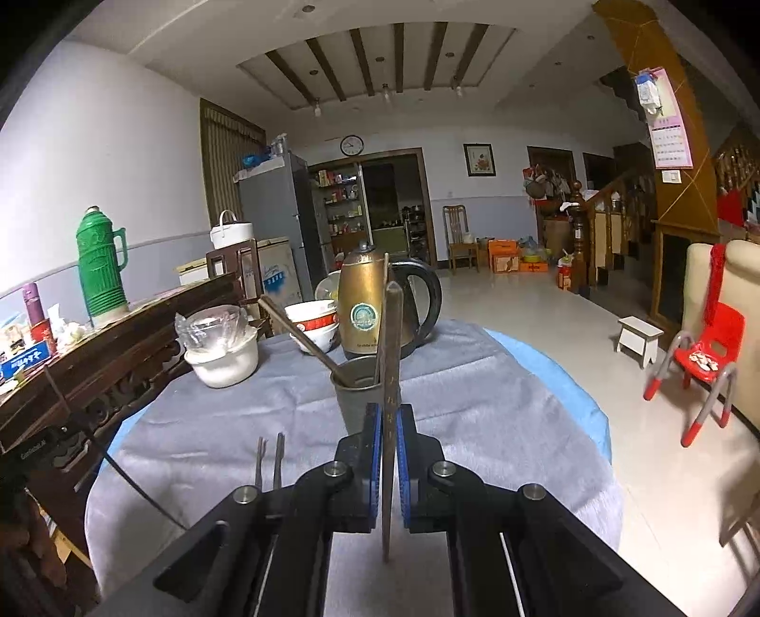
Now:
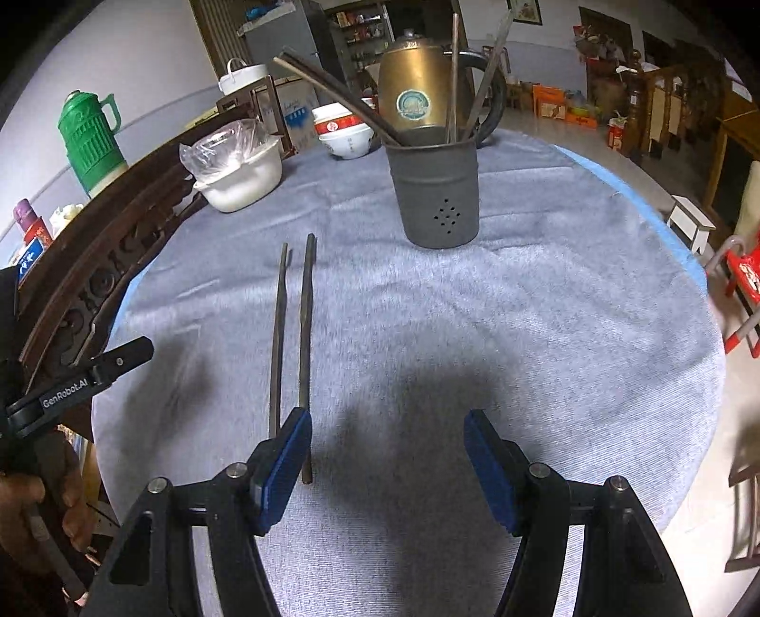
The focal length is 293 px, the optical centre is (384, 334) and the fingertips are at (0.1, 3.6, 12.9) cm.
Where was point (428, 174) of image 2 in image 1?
[362, 406]
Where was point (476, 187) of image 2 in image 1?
[401, 408]
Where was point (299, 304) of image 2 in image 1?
[271, 489]
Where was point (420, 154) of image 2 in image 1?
[356, 394]
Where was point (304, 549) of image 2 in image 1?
out of view
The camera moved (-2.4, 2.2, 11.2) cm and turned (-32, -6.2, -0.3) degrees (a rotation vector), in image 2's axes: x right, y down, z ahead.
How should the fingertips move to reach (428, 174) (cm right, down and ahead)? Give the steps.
In image 1: (362, 406)
Lens distortion: too large to triangulate
Depth by eye ≈ 19.8 cm
Right of the camera ≈ 3.3 cm
Down from the camera ≈ -12.2 cm
From the fingertips = (right, down, depth) - fingertips = (3.3, -12.2, 19.8) - (0.1, 3.6, 12.9) = (3.2, -15.8, 6.9) cm
If I closed now, would that point be between the fingertips? no
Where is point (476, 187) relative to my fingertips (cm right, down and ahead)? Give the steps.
In image 1: (401, 408)
Lens distortion: too large to triangulate
Depth by eye ≈ 22.0 cm
Right of the camera ≈ 7.9 cm
Down from the camera ≈ -12.7 cm
From the fingertips = (right, down, depth) - fingertips = (7.9, -12.7, 22.0) - (0.1, 3.6, 12.9) = (7.8, -16.3, 9.1) cm
If I closed now, would that point be between the fingertips? no
